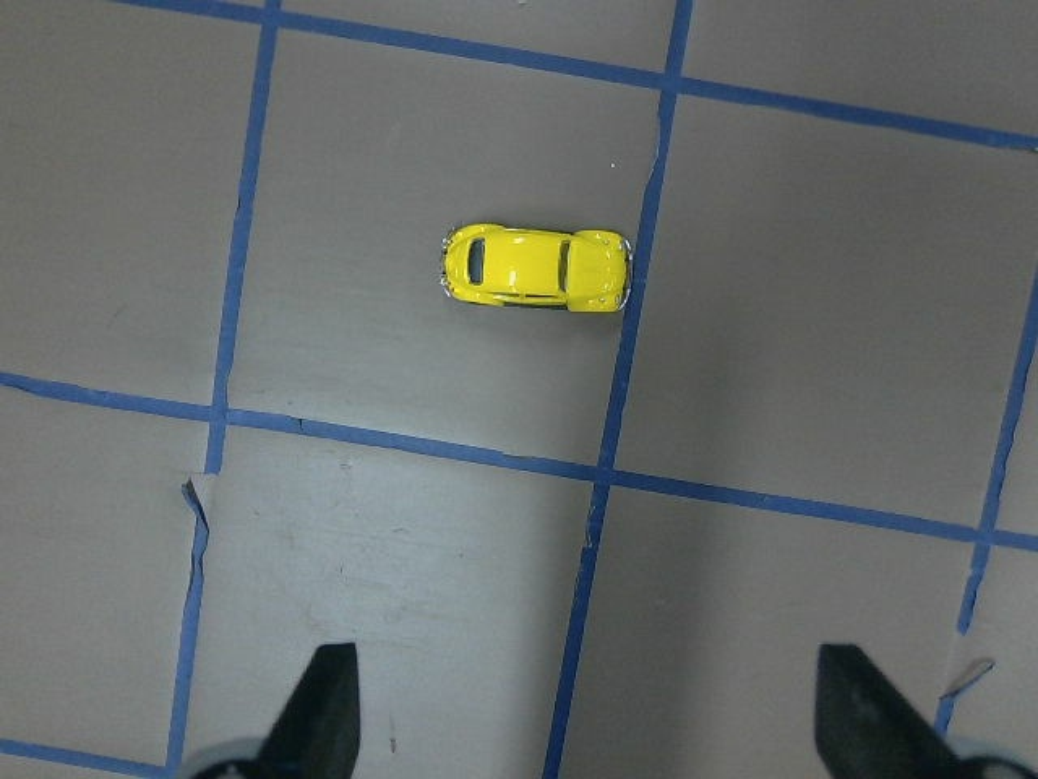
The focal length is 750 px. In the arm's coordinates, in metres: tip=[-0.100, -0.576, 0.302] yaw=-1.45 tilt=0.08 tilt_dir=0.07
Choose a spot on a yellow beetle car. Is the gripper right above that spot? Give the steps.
Yellow beetle car: pixel (495, 266)
Spot straight below the gripper: (546, 467)
Error right in the image ≈ -0.027 m
Error up in the image ≈ 0.119 m
Image right, in the arm's axes = (cos(yaw), sin(yaw)) = (cos(-1.45), sin(-1.45)) = (0.121, -0.993)
Image up, in the arm's axes = (-sin(yaw), cos(yaw)) = (0.993, 0.121)
Move = error right * image right + error up * image up = -0.027 * (0.121, -0.993) + 0.119 * (0.993, 0.121) = (0.115, 0.041) m
New position = tip + move = (-0.100, -0.576) + (0.115, 0.041) = (0.015, -0.535) m
Distance to move = sqrt(0.115^2 + 0.041^2) = 0.122 m
Lined up (within 0.02 m)? 0.122 >= 0.02, so no
